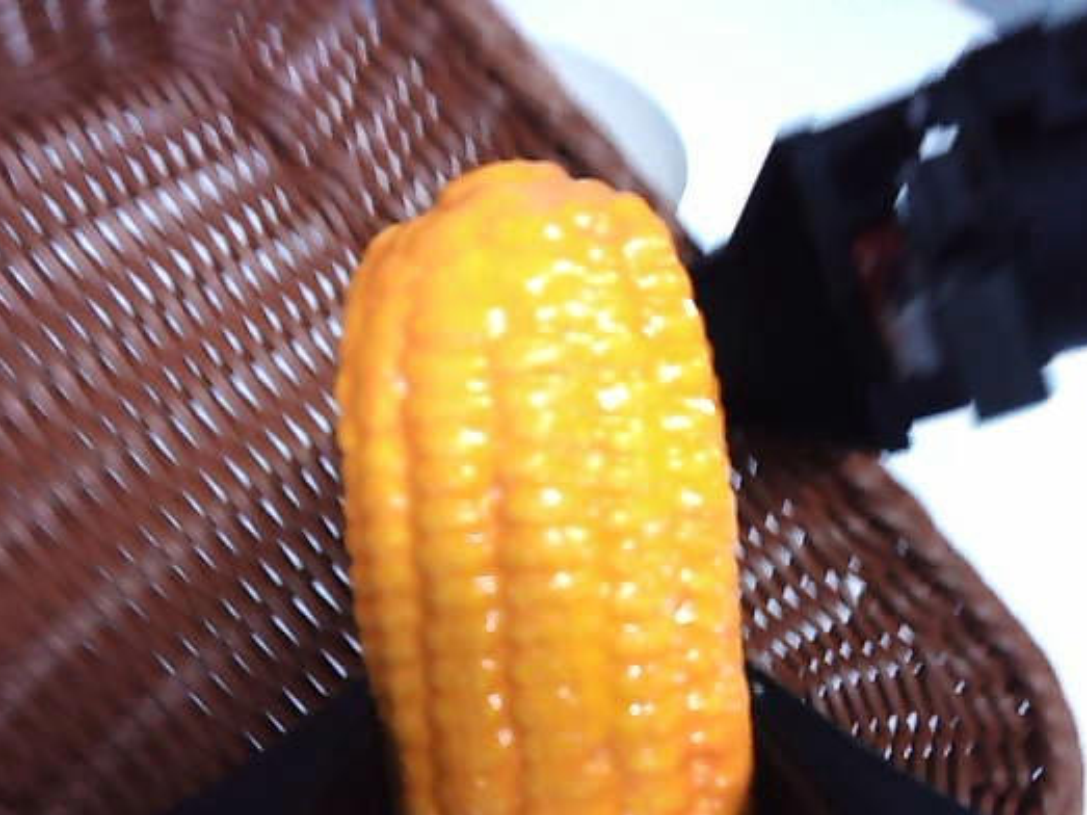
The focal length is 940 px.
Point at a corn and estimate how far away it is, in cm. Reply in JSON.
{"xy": [541, 539], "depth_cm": 9.7}
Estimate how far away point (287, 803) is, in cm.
9.1
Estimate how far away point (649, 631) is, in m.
0.100
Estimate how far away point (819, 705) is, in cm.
24.5
